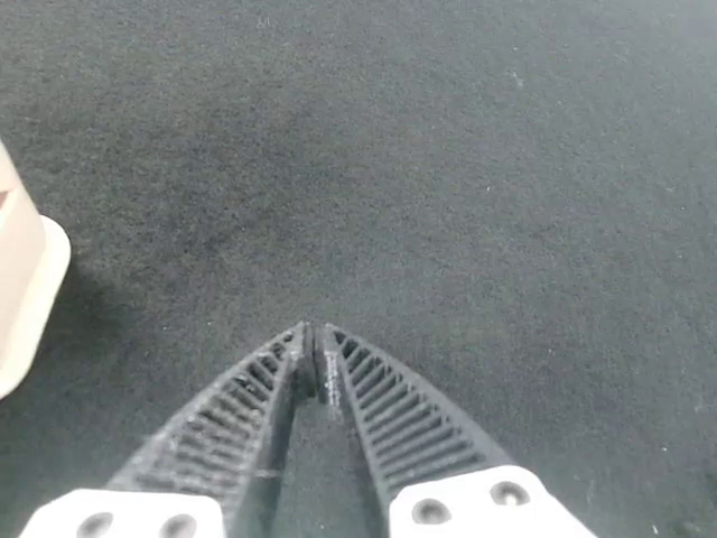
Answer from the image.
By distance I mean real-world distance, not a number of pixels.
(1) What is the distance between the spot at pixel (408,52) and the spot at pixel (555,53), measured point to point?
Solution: 9.6 centimetres.
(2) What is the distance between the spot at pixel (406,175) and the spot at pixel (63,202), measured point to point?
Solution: 14.5 centimetres.
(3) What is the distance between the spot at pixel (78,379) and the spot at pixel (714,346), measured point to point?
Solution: 26.1 centimetres.
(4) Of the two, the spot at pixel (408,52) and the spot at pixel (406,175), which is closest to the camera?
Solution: The spot at pixel (406,175).
